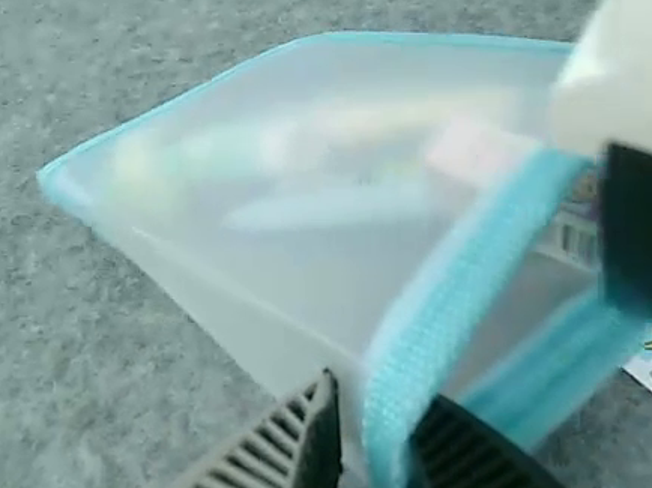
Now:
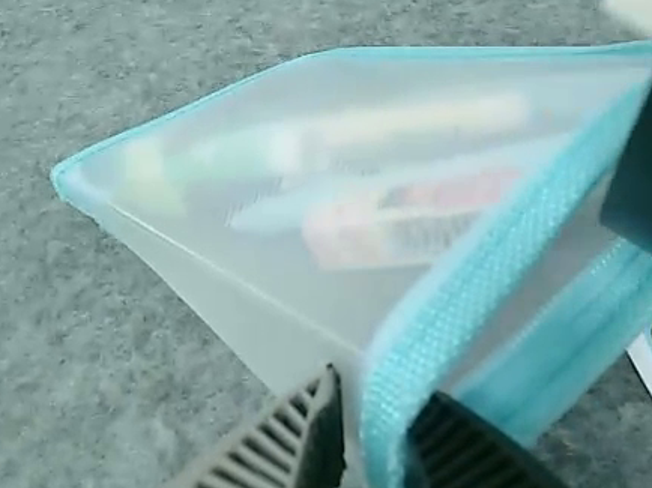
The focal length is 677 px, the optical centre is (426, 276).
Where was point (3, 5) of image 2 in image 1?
out of view
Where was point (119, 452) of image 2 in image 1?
[50, 484]
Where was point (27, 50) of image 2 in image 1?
out of view
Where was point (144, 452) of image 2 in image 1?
[76, 479]
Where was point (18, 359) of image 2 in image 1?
out of view
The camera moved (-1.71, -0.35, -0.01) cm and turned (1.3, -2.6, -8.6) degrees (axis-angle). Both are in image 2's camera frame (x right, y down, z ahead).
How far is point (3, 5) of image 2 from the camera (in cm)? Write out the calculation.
In image 1: out of view, so can't triangulate
Depth by eye: about 33.2 cm
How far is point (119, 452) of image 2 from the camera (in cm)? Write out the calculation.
In image 1: (50, 484)
Lens distortion: small
With the camera's turn undone = (50, 484) rotated by (-1.3, 2.6, 8.6) degrees = (60, 440)
Parallax in x = 60 - 119 = -59 px
Pixels from centre = 60 - 426 = -366 px
Depth = (focal length * move right - pixels from centre * move ahead) / parallax = (677 * (-1.71) - (-366) * (-0.01)) / (-59) = (-1157.67 - 3.66) / (-59) = -1161.33 / (-59) = 19.7 cm
